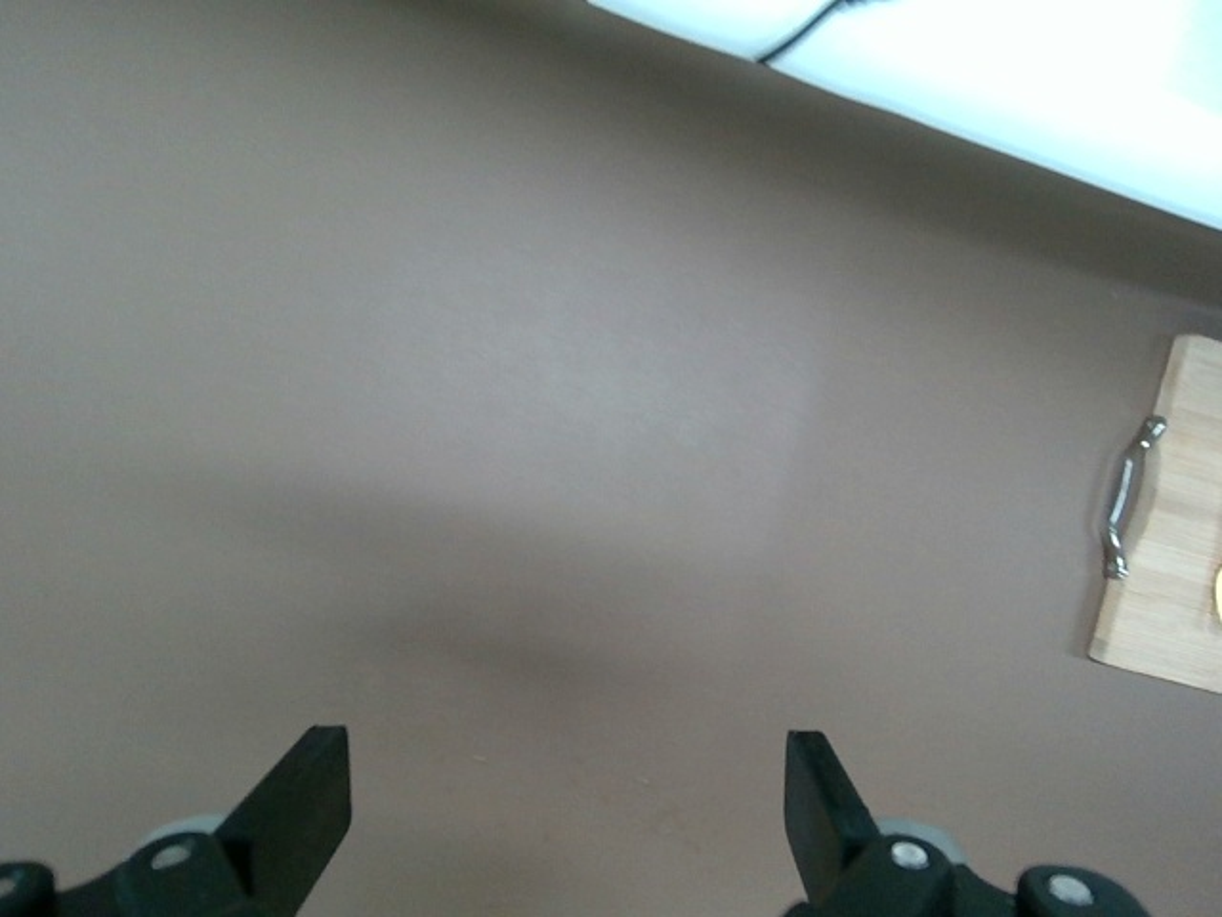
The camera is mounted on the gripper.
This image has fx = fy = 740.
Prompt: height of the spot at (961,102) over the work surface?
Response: about 55 millimetres

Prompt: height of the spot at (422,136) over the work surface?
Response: about 0 millimetres

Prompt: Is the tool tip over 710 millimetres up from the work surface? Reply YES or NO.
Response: NO

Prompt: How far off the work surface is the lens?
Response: about 485 millimetres

